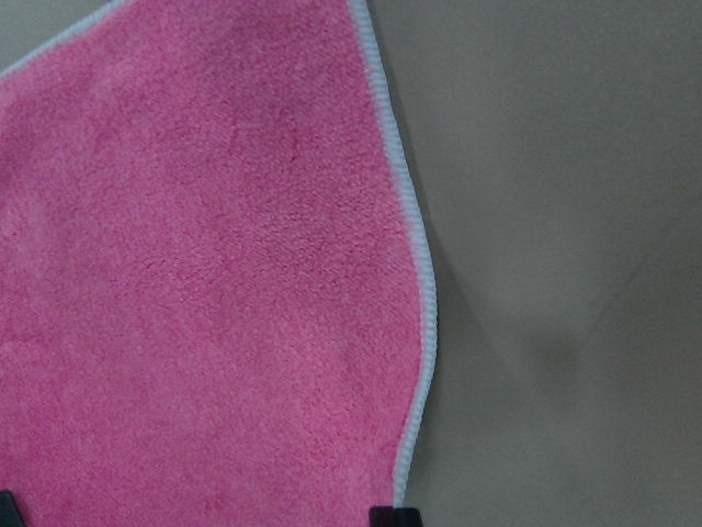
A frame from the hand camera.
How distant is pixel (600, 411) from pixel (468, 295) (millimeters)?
58 millimeters
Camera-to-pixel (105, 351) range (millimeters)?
256 millimeters
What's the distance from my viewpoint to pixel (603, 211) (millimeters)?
160 millimeters
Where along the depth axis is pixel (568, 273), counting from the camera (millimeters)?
167 millimeters
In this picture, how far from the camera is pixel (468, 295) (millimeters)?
181 millimeters
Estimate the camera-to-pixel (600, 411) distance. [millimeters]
171 millimeters
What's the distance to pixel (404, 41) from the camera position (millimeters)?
174 millimeters
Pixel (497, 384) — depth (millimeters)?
183 millimeters
